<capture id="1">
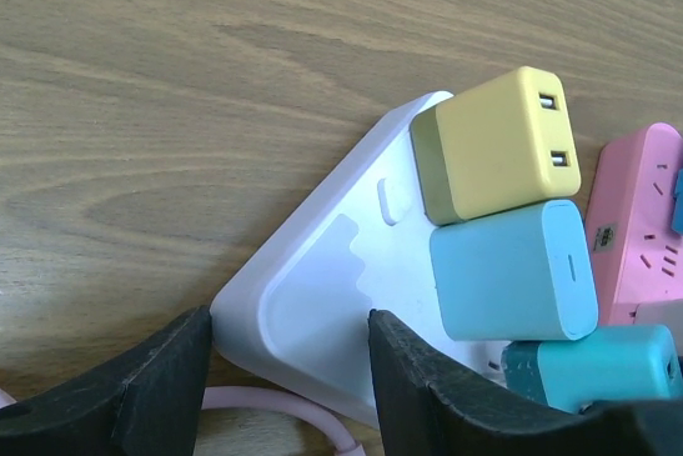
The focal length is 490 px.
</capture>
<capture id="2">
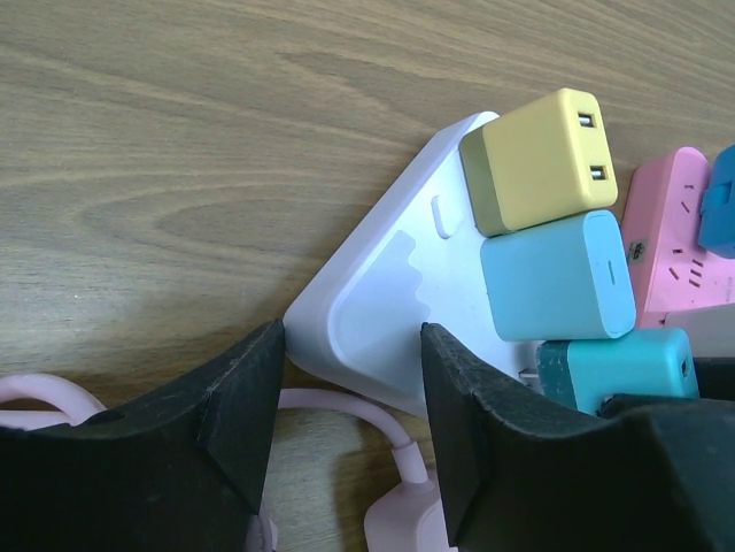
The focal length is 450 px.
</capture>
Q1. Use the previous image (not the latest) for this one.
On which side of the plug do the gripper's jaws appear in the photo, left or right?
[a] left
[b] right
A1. [a]

